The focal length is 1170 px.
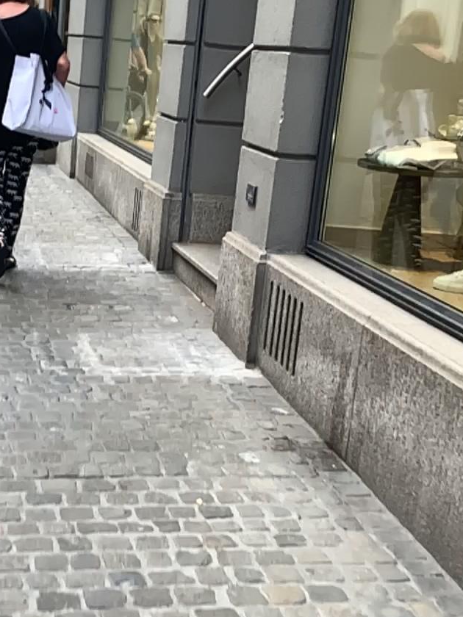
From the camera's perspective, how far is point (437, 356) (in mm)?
3326

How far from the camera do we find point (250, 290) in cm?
483

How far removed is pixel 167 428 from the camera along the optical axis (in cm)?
400

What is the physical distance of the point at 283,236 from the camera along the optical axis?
4799mm

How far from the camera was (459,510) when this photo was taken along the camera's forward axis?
3085 millimetres

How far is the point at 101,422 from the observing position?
13.1 feet

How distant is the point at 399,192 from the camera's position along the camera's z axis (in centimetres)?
490
